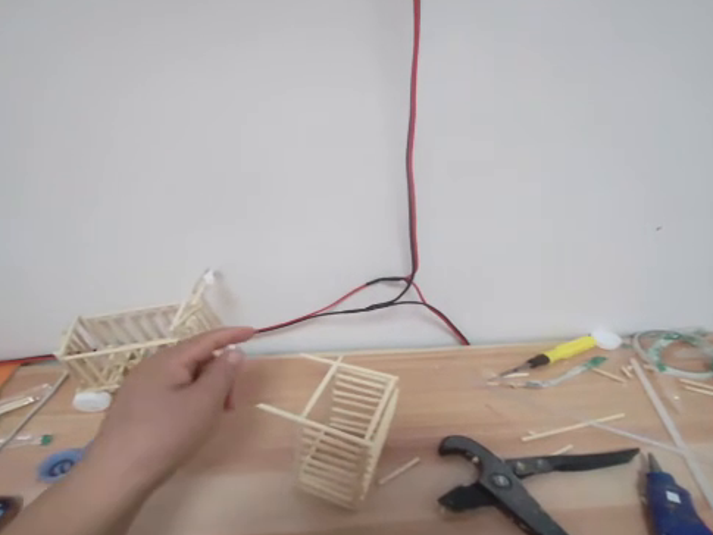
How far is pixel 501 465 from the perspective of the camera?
0.391 m

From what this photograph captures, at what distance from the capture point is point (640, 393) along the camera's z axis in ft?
1.599

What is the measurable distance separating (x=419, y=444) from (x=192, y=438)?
243 millimetres

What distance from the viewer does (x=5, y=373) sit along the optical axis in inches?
19.64

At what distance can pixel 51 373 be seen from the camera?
498 mm

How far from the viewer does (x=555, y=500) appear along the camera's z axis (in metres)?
0.376

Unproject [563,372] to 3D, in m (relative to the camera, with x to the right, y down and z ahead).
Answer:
(0.223, 0.149, 0.511)

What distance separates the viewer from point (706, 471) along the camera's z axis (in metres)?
0.406

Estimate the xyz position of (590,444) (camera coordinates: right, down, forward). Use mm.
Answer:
(210, 210, 429)

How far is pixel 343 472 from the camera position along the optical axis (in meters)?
0.340

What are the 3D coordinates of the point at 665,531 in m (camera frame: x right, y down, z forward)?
(0.222, 0.252, 0.348)

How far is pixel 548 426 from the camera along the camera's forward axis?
0.450m

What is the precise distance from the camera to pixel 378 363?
52.6cm
